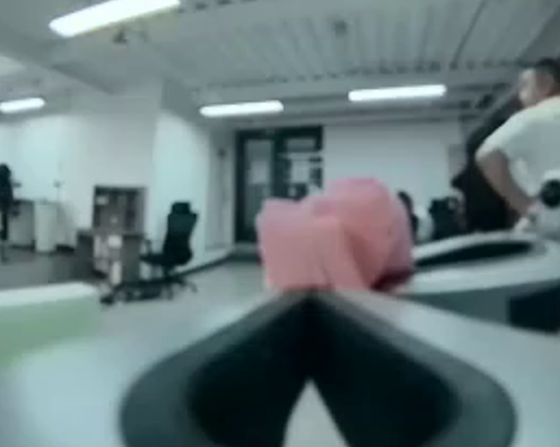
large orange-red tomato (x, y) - Can't see any large orange-red tomato
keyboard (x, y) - Not in this picture
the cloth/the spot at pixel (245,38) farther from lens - The spot at pixel (245,38)
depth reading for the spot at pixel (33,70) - 3.31 m
